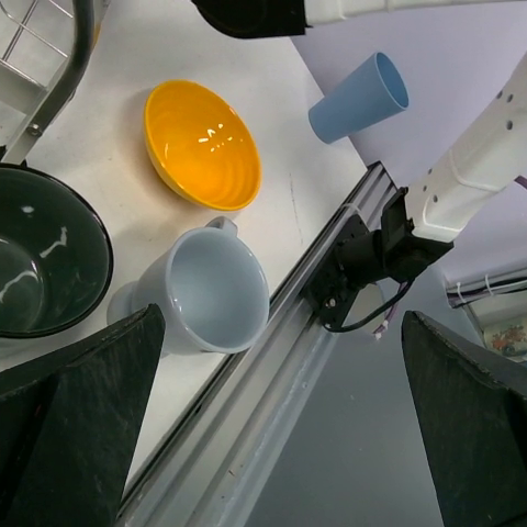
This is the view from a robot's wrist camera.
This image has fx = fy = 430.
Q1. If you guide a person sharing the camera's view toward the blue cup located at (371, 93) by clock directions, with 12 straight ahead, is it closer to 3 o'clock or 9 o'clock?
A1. 3 o'clock

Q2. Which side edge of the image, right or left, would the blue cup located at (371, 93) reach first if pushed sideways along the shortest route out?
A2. right

